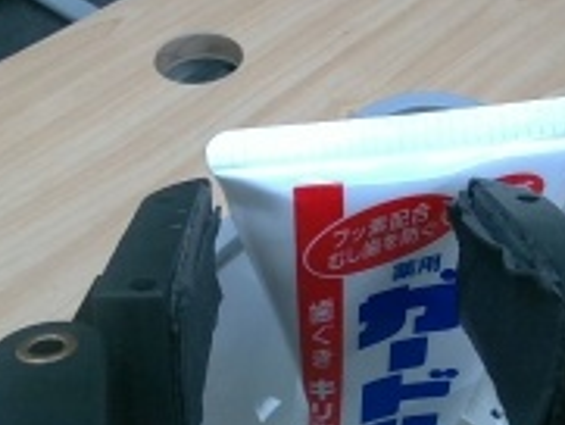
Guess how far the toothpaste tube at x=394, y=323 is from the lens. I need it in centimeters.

about 10.4 cm

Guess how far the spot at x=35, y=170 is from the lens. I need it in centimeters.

about 32.6 cm

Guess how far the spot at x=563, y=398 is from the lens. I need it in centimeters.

about 7.6 cm

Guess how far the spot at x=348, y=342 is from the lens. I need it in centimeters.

about 10.6 cm

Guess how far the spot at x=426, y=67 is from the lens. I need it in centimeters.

about 37.4 cm

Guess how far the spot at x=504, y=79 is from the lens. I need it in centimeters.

about 36.5 cm

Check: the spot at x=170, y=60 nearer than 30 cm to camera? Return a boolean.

false

